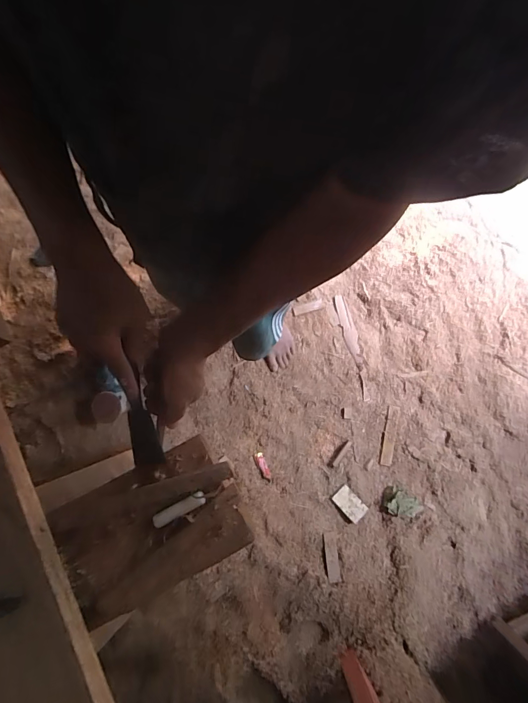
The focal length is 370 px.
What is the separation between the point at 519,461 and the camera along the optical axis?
1.096 metres

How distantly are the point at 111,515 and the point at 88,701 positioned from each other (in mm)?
180

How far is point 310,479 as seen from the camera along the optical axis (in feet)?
3.628

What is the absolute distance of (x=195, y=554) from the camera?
18.73 inches

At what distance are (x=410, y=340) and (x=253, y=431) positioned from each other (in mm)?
597

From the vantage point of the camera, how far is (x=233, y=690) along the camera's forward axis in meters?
0.905

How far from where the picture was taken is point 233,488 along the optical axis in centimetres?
49.2

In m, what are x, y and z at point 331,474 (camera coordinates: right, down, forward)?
(0.200, 0.366, 1.107)

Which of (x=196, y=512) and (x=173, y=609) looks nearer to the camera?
(x=196, y=512)

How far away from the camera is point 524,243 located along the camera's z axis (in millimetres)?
1273

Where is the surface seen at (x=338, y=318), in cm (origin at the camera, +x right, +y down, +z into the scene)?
(25.2, -11.4, 126.7)

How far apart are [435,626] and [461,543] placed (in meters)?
0.222

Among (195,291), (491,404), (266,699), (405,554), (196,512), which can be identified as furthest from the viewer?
(491,404)

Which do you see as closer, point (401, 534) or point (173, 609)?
point (173, 609)

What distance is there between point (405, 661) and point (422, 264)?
3.658 ft

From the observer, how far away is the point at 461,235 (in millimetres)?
1286

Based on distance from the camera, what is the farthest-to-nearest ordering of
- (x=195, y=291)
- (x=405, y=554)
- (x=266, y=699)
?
(x=405, y=554)
(x=266, y=699)
(x=195, y=291)

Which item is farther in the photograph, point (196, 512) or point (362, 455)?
point (362, 455)

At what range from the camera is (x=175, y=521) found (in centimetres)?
47.4

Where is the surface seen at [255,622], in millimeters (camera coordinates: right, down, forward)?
(-21, 686, 943)

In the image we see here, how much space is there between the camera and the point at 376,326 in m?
1.258

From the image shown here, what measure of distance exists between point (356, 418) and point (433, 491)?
304 mm

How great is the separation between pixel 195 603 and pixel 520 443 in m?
1.014
